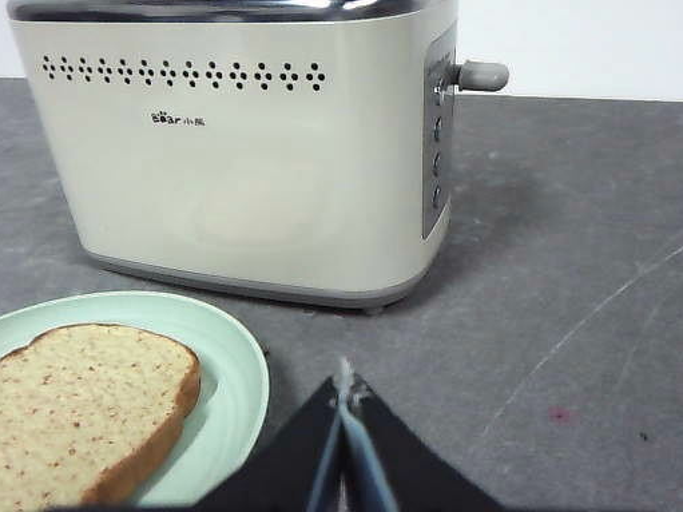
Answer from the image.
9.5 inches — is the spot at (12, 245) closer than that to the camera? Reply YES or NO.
NO
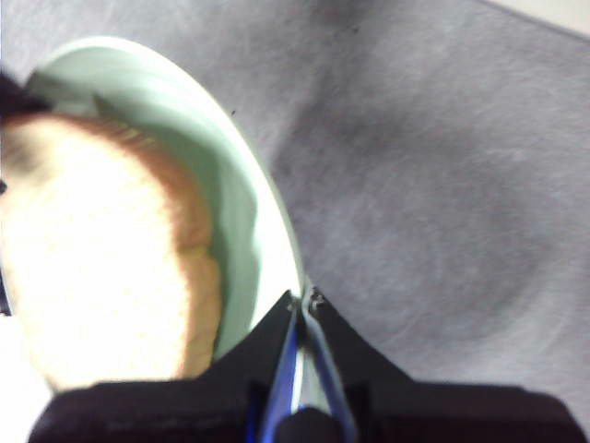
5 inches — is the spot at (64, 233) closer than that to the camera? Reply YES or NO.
NO
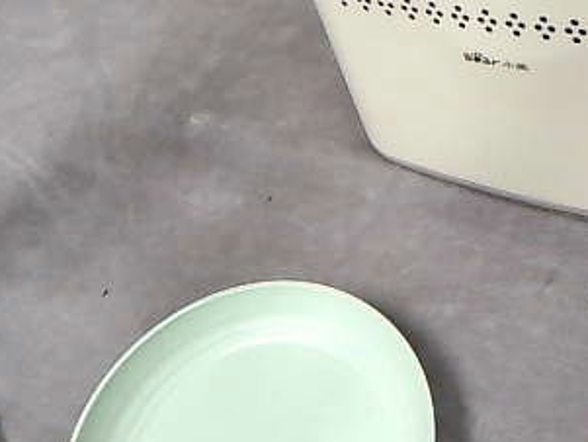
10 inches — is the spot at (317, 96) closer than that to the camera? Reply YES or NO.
NO
